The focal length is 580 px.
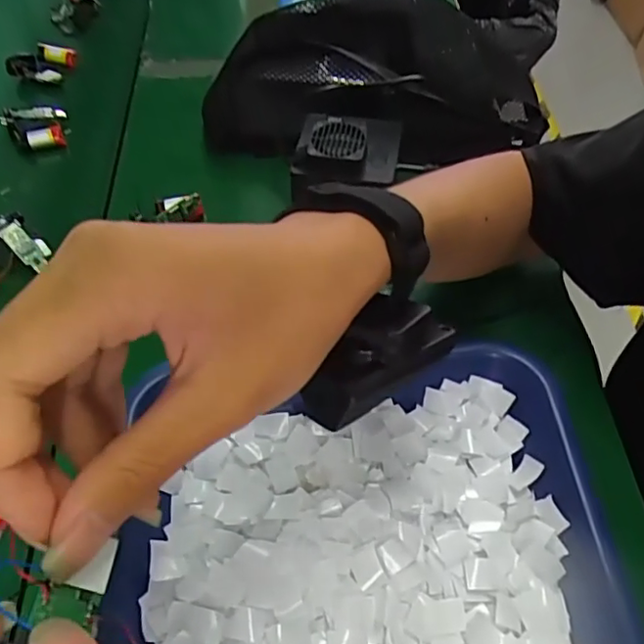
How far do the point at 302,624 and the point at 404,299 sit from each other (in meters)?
0.170

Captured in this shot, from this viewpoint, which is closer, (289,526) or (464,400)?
(289,526)

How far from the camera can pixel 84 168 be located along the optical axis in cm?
52.8

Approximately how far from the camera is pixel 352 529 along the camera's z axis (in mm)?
301

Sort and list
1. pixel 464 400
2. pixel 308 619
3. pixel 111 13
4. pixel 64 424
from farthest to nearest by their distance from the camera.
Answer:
pixel 111 13
pixel 464 400
pixel 308 619
pixel 64 424

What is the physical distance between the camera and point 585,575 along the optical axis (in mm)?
283

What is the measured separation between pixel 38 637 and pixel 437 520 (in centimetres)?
22.8

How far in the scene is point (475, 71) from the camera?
553 millimetres

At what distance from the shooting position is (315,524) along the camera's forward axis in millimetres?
303

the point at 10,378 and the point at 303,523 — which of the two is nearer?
the point at 10,378

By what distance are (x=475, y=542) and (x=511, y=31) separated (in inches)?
37.99

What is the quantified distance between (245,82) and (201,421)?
15.37 inches

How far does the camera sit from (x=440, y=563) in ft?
0.975

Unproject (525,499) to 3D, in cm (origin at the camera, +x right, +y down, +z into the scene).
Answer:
(11.0, 9.7, 31.4)

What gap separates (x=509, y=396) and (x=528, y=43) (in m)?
0.884

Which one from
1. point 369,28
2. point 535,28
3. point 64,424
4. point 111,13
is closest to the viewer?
point 64,424

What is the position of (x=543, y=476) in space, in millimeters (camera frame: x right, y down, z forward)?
(121, 84, 315)

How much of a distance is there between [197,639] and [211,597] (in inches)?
0.77

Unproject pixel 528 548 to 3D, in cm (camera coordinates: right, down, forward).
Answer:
(10.6, 11.6, 29.6)

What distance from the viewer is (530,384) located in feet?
1.120

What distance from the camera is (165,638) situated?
27.6 cm

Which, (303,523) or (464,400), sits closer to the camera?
(303,523)

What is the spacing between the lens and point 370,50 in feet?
1.691
